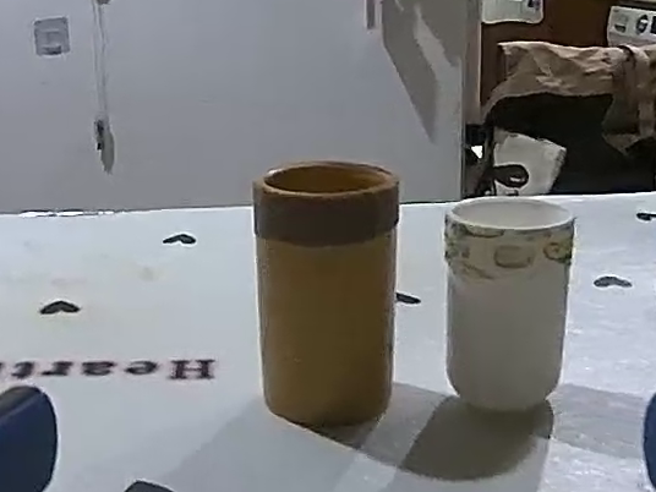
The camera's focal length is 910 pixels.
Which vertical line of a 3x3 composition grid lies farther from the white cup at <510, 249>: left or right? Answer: Left.
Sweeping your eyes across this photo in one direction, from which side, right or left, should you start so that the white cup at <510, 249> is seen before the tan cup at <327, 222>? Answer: Right.
